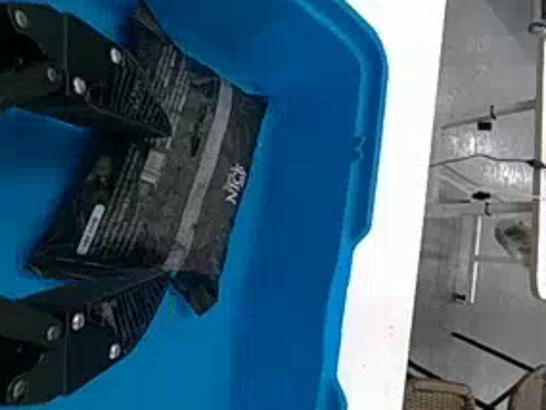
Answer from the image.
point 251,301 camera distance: 260 millimetres
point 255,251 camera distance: 268 millimetres
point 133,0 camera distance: 212 millimetres
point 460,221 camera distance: 2055 millimetres
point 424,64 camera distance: 421 millimetres
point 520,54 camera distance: 2671 millimetres
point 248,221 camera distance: 272 millimetres
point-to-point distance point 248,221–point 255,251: 20 millimetres
